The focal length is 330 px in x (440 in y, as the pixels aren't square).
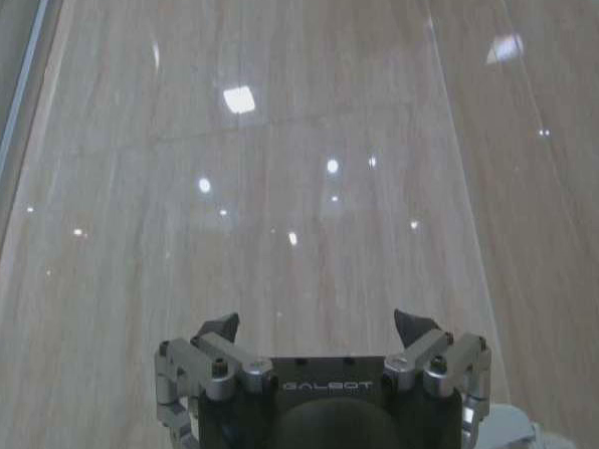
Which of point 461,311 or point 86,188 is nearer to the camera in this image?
point 461,311

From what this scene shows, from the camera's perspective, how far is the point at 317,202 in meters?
0.683

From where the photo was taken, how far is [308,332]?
24.03 inches

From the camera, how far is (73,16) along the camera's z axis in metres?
0.984

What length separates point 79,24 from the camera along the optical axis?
38.07 inches

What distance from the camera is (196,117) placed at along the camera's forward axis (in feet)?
2.623

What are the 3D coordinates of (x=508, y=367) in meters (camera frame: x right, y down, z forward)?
(0.345, 0.177, 0.523)

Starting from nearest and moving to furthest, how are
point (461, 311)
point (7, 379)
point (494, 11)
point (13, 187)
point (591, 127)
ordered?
point (591, 127) → point (494, 11) → point (461, 311) → point (7, 379) → point (13, 187)

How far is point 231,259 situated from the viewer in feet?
2.216

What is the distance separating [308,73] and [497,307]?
1.811 feet

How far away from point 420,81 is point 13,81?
1065mm

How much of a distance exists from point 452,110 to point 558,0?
32.9cm

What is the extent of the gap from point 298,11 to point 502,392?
78.2 centimetres

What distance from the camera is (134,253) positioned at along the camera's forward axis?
0.716m

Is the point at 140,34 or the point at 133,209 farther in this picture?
the point at 140,34

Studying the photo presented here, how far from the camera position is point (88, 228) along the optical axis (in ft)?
2.472

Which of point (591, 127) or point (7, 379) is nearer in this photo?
point (591, 127)

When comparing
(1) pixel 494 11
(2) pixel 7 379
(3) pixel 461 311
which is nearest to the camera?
(1) pixel 494 11

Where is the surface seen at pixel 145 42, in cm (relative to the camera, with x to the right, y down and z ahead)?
(-42.8, -37.9, 90.4)

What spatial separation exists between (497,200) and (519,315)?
5.53 inches

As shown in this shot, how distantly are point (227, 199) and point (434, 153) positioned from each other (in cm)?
44.9

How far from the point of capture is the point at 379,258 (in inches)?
24.74

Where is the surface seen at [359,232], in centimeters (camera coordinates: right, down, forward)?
(12.2, 1.2, 65.0)
